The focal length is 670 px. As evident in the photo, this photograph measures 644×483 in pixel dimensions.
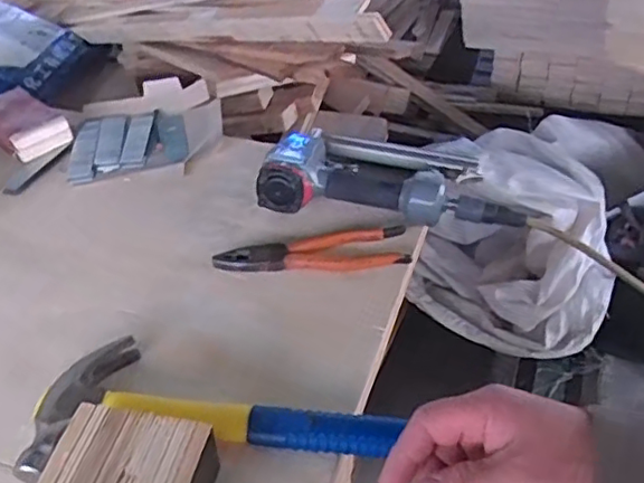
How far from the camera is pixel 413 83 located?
154.9 cm

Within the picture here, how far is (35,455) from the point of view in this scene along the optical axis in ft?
1.683

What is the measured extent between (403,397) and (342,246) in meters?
0.606

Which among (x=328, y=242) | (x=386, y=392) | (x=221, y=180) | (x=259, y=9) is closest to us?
(x=328, y=242)

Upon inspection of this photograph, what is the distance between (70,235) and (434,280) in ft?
2.368

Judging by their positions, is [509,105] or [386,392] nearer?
[386,392]

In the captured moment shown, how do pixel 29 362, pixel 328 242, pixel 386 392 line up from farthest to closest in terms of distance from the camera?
1. pixel 386 392
2. pixel 328 242
3. pixel 29 362

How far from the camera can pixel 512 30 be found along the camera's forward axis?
177.3 cm

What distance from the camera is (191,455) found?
47.0cm

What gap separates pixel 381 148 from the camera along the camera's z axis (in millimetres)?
814

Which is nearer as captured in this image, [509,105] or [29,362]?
[29,362]

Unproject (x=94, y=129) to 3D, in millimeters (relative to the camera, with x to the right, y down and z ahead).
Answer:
(-298, -147, 883)

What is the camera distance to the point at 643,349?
3.769 feet

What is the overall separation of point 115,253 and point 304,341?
239 millimetres

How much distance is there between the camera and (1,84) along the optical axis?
1.399 meters

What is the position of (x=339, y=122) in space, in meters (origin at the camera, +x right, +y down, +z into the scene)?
(0.036, -0.245, 1.387)

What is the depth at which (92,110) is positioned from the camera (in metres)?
0.931

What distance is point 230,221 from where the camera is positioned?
0.752 metres

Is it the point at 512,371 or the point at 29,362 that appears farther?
the point at 512,371

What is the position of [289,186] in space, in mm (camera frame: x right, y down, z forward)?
(-35, -59, 714)

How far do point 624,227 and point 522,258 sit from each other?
0.748 feet

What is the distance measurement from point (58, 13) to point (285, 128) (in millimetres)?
782

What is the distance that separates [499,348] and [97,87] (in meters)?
1.059
